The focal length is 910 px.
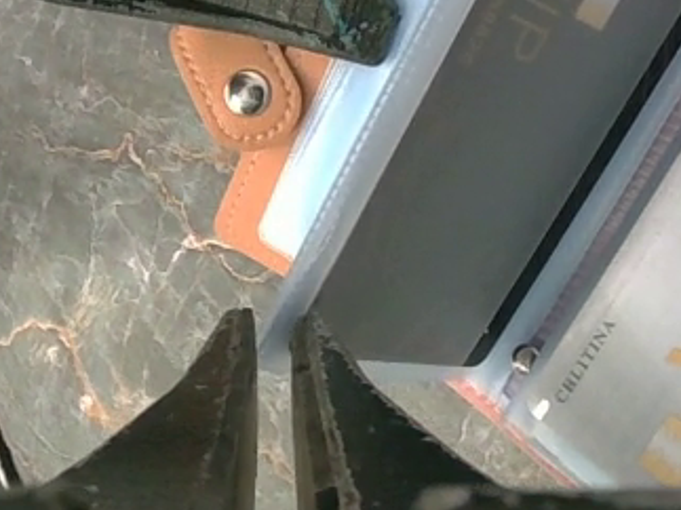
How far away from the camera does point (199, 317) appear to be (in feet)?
0.84

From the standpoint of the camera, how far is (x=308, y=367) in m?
0.12

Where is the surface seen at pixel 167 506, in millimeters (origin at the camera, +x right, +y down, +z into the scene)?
(-14, 20, 71)

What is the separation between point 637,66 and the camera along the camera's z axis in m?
0.16

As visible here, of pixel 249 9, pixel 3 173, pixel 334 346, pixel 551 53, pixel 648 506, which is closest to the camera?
pixel 648 506

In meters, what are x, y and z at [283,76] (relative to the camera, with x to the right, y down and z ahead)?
(-0.012, -0.037, 0.185)

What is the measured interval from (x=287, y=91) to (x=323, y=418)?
0.10m

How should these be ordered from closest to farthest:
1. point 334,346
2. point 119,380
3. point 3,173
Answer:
point 334,346, point 119,380, point 3,173

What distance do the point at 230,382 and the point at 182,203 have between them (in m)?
0.17

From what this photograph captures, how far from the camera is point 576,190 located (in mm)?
169

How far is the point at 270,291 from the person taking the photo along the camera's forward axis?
239 mm

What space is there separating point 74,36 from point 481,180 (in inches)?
8.27

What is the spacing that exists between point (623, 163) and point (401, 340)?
5.3cm

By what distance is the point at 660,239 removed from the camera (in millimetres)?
165

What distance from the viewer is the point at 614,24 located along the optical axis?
0.15m

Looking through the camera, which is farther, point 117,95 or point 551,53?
point 117,95

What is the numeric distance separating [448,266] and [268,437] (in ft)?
0.30

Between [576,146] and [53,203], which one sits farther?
[53,203]

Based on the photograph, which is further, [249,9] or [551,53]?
[249,9]

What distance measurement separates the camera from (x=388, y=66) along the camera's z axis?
176 millimetres

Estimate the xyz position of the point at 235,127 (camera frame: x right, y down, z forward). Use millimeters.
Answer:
(-22, -27, 187)

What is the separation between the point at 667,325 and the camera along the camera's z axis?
0.527ft
